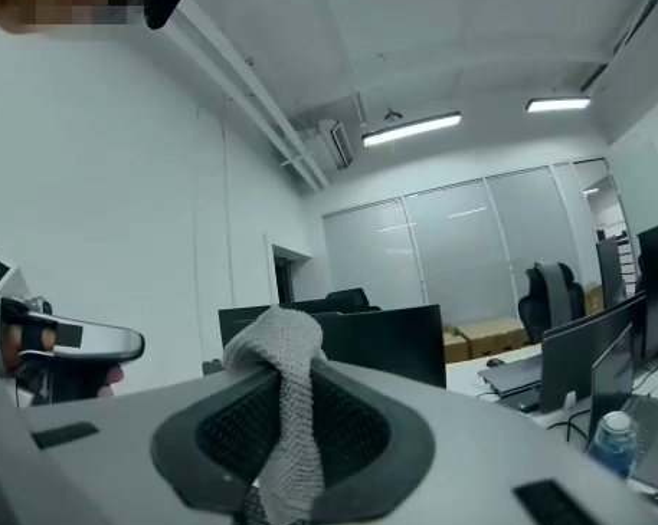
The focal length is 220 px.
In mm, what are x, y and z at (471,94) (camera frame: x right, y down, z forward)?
(2222, -2454, 2543)

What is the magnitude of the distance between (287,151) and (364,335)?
229.3 cm

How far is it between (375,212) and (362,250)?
57.8 centimetres

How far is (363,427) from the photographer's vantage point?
0.237 feet

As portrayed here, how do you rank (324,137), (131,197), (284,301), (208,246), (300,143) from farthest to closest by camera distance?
(284,301)
(324,137)
(300,143)
(208,246)
(131,197)

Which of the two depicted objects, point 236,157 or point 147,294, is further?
point 236,157

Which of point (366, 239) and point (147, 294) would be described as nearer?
point (147, 294)

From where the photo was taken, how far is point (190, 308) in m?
1.048

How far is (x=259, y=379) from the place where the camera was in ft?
0.270

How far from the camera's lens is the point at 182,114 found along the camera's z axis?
114.6 cm

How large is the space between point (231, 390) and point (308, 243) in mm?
3152

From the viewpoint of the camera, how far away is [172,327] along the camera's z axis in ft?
2.974

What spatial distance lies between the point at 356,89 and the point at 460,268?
99.14 inches

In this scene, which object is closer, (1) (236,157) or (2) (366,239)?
(1) (236,157)

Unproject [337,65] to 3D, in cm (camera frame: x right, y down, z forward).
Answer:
(17.5, -221.3, 197.1)

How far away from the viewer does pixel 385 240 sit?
2966 millimetres

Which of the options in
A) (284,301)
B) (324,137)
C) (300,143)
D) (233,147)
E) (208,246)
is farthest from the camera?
(284,301)

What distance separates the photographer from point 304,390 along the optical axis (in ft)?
0.297

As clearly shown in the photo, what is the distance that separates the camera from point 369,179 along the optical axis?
3.091 m

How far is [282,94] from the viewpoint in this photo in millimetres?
2207

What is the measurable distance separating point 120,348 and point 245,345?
5.43 inches

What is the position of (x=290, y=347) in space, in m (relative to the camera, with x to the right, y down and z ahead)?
(-0.017, 0.039, 0.096)

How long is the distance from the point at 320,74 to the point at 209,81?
4.140ft
